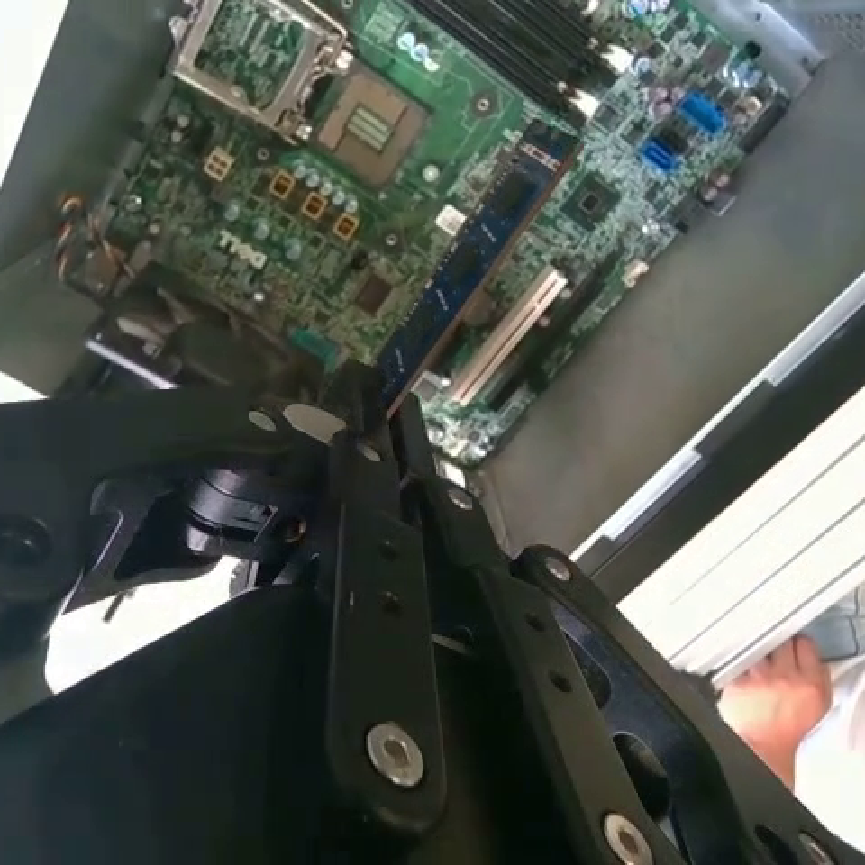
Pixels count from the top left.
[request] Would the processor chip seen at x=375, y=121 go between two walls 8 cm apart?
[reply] yes
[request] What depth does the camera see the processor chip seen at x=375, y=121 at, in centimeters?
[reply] 33.5 cm
